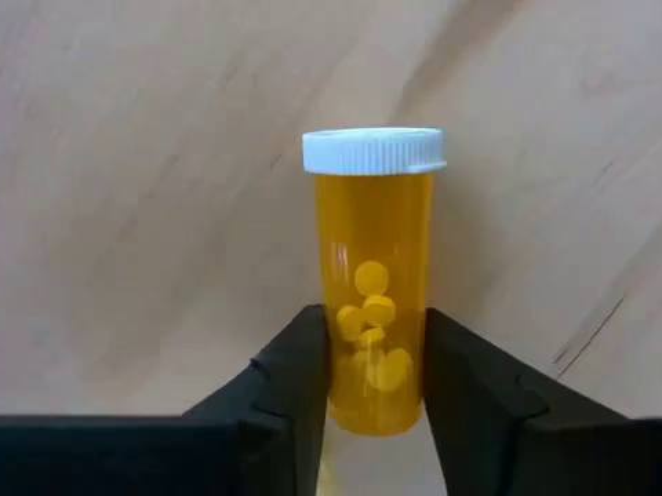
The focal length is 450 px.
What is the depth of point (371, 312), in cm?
8.4
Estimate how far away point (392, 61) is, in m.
0.10
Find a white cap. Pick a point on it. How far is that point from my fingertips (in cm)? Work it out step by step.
Where the fingertips would meet: at (380, 329), depth ~ 11.0 cm
White cap: at (366, 150), depth ~ 7.4 cm
Ahead = object depth - fingertip depth = 7.4 - 11.0 = -3.6 cm
Right of the fingertips ~ -0.6 cm
Down from the fingertips ~ -3.6 cm
Distance = sqrt(ahead**2 + right**2 + down**2) = sqrt((-3.6)**2 + (-0.6)**2 + (-3.6)**2) = 5.1 cm
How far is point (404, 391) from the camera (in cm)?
9.0
